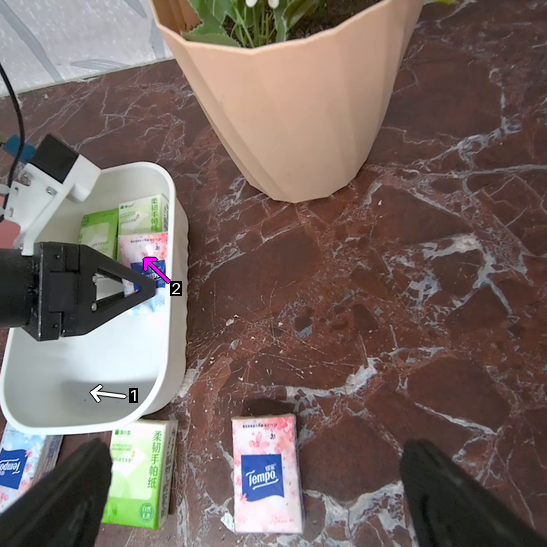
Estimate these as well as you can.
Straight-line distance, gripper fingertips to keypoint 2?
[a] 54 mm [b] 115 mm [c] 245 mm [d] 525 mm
[c]
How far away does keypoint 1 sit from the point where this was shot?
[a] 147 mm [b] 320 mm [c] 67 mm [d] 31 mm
[b]
